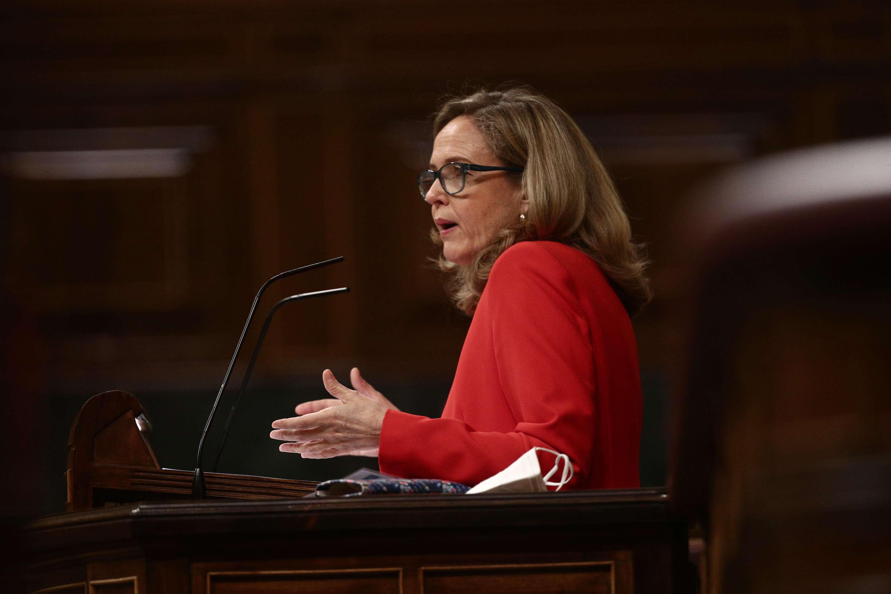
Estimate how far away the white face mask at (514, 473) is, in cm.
1008.7
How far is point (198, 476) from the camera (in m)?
10.389
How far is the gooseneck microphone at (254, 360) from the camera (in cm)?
1056.8
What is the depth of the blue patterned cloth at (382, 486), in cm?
1007.3
